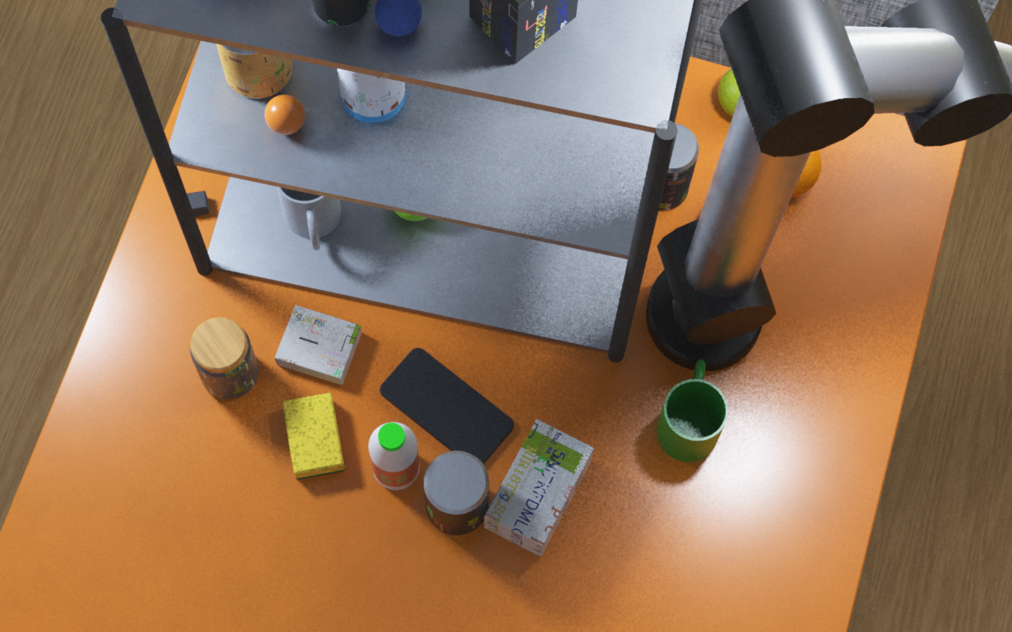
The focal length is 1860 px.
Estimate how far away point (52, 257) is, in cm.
328.1
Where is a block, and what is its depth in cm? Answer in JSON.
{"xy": [198, 203], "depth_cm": 229.8}
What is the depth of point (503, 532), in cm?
215.8
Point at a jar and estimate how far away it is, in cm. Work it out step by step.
Pixel: (224, 358)
Edges: (196, 369), (251, 347)
Size in the image = √((251 − 196)² + (369 − 347)²) = 59 px
Physical size ≈ 6.7 cm
Distance = focal length × physical size ÷ size in the image = 1860 × 6.7 ÷ 59 = 211.2 cm
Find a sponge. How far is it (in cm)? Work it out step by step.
Pixel: (313, 436)
Edges: (306, 396), (320, 475)
Size in the image = √((320 − 306)² + (475 − 396)²) = 80 px
Physical size ≈ 9.6 cm
Distance = focal length × physical size ÷ size in the image = 1860 × 9.6 ÷ 80 = 223.2 cm
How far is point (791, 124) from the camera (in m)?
1.632
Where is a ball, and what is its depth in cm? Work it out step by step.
Pixel: (285, 114)
Edges: (270, 100), (298, 128)
Size in the image = √((298 − 270)² + (128 − 100)²) = 40 px
Physical size ≈ 4.1 cm
Distance = focal length × physical size ÷ size in the image = 1860 × 4.1 ÷ 40 = 190.6 cm
